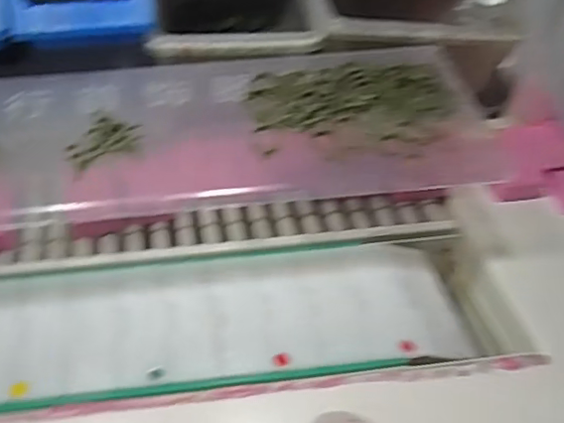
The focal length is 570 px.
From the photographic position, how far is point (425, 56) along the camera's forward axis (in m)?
0.549

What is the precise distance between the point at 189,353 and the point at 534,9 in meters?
0.448

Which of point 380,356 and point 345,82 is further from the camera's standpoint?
point 345,82

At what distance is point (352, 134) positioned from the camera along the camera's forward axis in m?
0.465

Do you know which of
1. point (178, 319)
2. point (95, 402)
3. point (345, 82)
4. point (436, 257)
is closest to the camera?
point (95, 402)

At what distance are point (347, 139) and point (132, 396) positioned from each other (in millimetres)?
254

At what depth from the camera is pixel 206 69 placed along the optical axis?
1.723ft

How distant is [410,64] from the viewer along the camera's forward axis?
53.3 cm

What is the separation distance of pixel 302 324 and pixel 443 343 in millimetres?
111

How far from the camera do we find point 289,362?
0.422 metres

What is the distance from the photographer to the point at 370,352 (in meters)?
0.436

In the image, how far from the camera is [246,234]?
0.528 meters

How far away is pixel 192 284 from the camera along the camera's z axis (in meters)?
0.463

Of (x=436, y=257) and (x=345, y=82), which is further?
(x=436, y=257)

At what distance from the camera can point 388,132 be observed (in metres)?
0.472

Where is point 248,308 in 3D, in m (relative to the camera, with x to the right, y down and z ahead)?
(-0.028, 0.078, 0.450)

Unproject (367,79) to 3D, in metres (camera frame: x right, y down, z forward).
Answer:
(0.066, -0.105, 0.492)

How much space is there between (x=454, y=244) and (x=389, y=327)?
0.140m

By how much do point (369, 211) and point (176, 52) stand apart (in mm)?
233

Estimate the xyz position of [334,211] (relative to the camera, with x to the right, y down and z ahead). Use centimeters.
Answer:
(4.6, 0.2, 55.8)

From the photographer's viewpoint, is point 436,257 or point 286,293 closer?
point 286,293

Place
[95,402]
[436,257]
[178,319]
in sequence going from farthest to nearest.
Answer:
[436,257]
[178,319]
[95,402]

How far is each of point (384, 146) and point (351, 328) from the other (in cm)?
14.3
